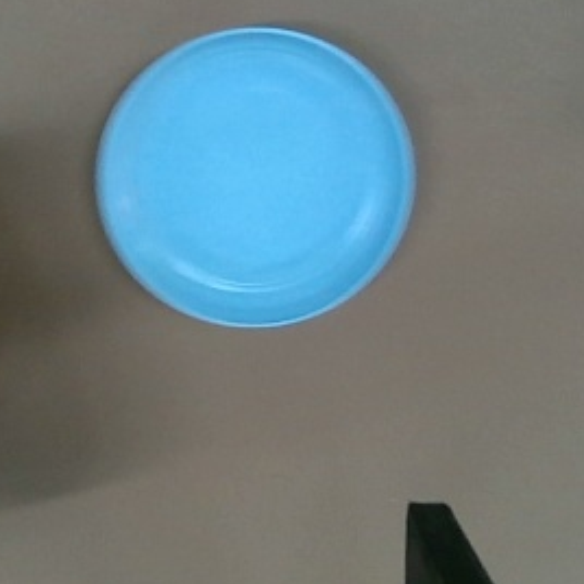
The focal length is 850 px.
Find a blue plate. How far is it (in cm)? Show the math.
Position in the image: (256, 157)
Edge pixels: (99, 177), (412, 177)
Apparent span = 412 - 99 = 313 px
Real span ≈ 20.3 cm
Distance = focal length × real span / apparent span = 850 × 20.3 / 313 = 55.1 cm
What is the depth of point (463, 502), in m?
0.64
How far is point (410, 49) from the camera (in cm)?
54.2
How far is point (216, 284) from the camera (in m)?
0.57
